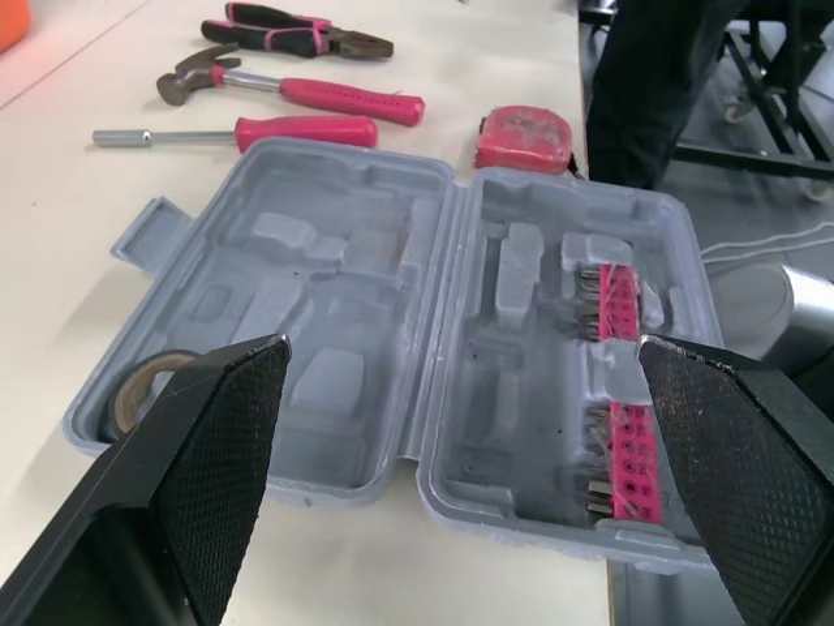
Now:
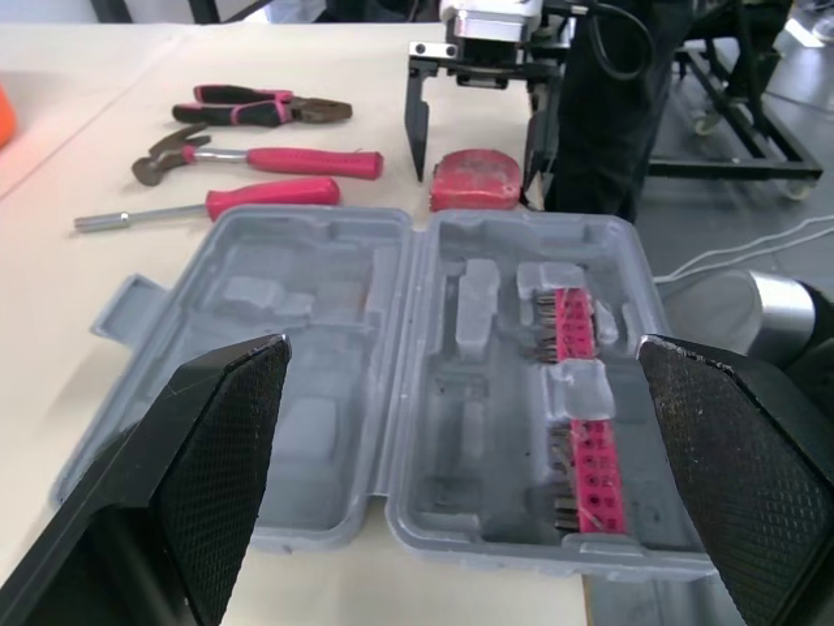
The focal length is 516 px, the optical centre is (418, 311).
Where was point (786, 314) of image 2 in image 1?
[817, 313]
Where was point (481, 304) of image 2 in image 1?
[523, 271]
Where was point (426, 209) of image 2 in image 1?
[470, 164]
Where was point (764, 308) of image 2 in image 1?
[795, 305]
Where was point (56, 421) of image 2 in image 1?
[69, 344]
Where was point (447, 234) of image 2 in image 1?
[490, 193]
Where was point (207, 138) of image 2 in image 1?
[238, 61]
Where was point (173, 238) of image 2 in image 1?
[199, 163]
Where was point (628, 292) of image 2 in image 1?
[676, 276]
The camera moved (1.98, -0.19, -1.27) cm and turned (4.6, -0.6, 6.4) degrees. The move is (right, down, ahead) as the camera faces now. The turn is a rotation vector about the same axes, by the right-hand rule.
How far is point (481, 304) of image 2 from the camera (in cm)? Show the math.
Match in image 1: (523, 271)
Lens distortion: small
Without the rotation = (523, 271) rotated by (-4.6, 0.6, -6.4) degrees = (525, 301)
Shift in x = 525 - 481 = 44 px
Pixels from centre = 525 - 418 = 107 px
Depth = (focal length · move right - pixels from centre · move ahead) / shift = (516 · 1.98 - 107 · (-1.27)) / 44 = (1021.68 - (-135.89)) / 44 = 1157.57 / 44 = 26.3 cm
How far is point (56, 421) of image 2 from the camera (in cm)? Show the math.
Match in image 1: (69, 344)
Lens distortion: small
Without the rotation = (69, 344) rotated by (-4.6, 0.6, -6.4) degrees = (81, 424)
Shift in x = 81 - 56 = 25 px
Pixels from centre = 81 - 418 = -337 px
Depth = (focal length · move right - pixels from centre · move ahead) / shift = (516 · 1.98 - (-337) · (-1.27)) / 25 = (1021.68 - 427.99) / 25 = 593.69 / 25 = 23.7 cm
